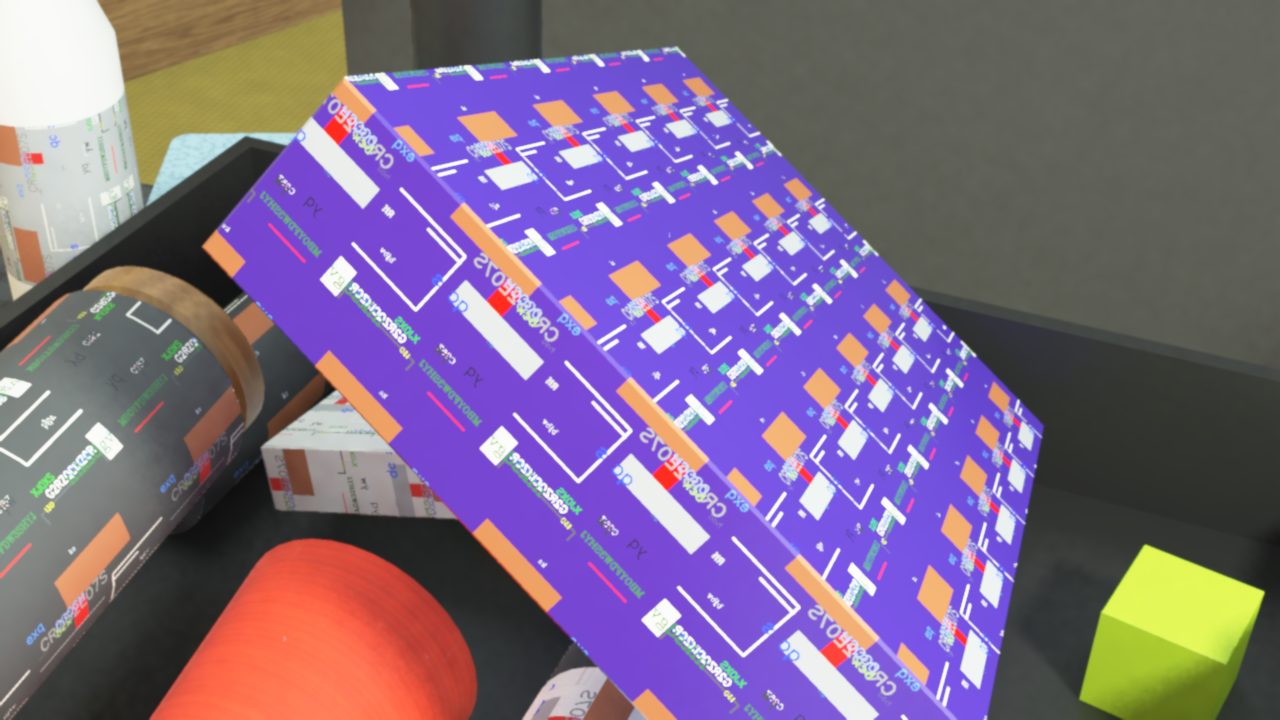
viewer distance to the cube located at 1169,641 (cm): 51.5
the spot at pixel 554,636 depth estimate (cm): 56.7
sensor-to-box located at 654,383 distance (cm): 35.8
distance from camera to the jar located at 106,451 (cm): 48.2
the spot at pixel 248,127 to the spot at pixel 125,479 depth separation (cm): 251.3
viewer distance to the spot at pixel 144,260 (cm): 66.0
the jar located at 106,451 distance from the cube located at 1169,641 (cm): 33.5
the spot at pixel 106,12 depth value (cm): 305.4
